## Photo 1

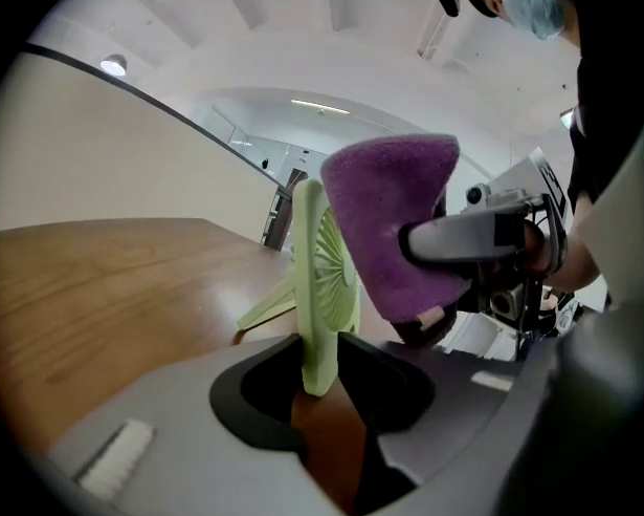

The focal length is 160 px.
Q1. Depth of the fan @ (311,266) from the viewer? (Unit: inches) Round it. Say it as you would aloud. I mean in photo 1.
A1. Four inches

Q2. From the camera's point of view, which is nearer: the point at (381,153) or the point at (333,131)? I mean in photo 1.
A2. The point at (381,153)

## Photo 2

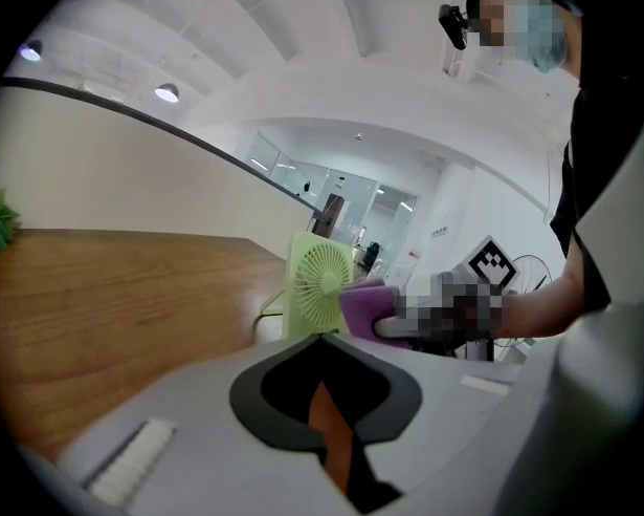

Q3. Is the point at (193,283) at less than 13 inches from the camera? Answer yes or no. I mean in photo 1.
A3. Yes

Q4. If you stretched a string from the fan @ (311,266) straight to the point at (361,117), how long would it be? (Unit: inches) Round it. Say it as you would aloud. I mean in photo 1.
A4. One hundred sixty-two inches

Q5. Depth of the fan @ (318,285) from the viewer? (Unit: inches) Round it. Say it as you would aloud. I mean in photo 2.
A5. Eight inches

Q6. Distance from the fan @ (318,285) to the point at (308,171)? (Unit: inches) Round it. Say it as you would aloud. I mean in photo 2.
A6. One hundred seventy inches

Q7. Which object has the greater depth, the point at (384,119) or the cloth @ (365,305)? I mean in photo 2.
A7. The point at (384,119)

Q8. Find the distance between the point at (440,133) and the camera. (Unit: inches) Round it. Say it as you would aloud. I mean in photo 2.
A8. Forty-six inches

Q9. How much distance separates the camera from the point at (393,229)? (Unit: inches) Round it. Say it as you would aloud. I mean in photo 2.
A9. One hundred thirty-seven inches

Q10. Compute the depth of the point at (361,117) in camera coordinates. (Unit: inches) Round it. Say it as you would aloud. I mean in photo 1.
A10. One hundred seven inches

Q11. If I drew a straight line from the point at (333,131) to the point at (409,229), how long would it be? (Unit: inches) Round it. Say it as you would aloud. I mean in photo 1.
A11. One hundred fifty-seven inches

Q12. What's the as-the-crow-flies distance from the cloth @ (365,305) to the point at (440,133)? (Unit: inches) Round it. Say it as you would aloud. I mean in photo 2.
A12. Eighty-one inches

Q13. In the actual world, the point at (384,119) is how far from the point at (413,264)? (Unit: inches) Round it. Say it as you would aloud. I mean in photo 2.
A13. Eighty-two inches

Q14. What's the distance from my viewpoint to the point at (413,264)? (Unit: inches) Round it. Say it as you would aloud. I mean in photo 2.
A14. Ninety-three inches

